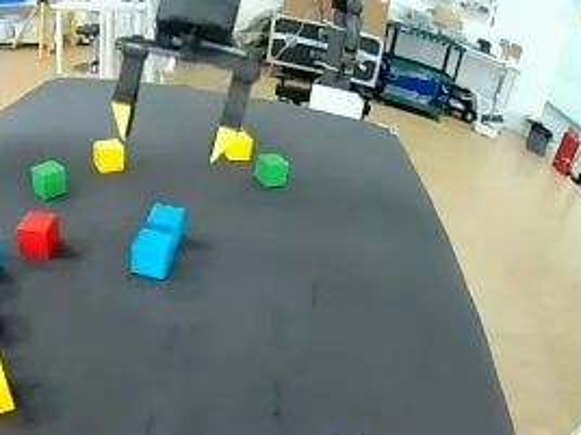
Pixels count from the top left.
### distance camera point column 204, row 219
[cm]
It's about 47.6 cm away.

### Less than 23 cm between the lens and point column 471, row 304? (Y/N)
N

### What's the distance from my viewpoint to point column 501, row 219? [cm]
Point column 501, row 219 sits about 253.0 cm away.

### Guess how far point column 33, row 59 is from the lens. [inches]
Point column 33, row 59 sits about 139.1 in away.

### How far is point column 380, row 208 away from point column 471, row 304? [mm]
I get 179 mm.

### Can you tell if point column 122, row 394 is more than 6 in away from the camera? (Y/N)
Y

